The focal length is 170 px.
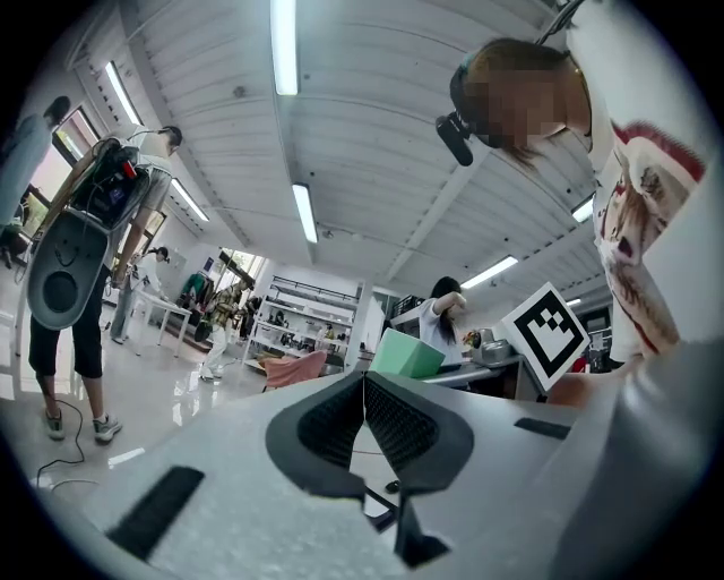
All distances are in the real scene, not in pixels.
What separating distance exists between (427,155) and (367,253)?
90.24 inches

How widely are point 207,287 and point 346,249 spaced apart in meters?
4.80

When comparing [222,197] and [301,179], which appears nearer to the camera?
[301,179]

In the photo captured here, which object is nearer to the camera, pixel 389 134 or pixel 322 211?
pixel 389 134

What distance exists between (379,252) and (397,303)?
125.49 inches

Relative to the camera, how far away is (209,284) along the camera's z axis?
450.2cm

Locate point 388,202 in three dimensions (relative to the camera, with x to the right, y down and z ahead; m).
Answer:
(0.364, -1.222, 2.244)

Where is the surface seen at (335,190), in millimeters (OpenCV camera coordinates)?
(-389, -1398, 2228)

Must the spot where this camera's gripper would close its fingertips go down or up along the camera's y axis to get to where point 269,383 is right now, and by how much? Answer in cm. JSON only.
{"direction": "down", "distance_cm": 113.9}

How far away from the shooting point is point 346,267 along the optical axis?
444.0 cm

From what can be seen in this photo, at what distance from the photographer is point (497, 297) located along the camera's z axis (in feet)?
12.79

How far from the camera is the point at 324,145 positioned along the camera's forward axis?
159.9cm

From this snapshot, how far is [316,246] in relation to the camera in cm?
375.4

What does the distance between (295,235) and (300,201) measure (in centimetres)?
159.2

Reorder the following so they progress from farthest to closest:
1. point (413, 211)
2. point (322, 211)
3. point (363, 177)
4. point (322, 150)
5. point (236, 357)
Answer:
point (236, 357)
point (322, 211)
point (413, 211)
point (363, 177)
point (322, 150)

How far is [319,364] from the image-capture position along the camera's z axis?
2.05 metres

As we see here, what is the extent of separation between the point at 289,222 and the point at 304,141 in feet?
5.82

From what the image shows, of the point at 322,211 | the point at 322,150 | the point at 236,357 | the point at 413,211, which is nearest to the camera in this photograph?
the point at 322,150

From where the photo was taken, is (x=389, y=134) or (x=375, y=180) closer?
(x=389, y=134)

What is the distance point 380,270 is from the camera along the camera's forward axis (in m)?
4.16

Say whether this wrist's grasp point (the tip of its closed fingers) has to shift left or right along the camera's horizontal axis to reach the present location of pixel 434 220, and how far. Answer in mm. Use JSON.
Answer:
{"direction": "right", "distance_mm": 956}

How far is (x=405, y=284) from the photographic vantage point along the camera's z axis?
450.7cm

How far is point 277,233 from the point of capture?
3.55 m

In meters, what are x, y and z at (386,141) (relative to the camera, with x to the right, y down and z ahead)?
(0.246, -1.542, 1.447)

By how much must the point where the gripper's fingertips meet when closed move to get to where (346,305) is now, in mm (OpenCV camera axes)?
(-364, 312, 3667)

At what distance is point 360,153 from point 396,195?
0.72 metres

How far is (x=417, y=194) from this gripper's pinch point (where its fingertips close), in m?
2.39
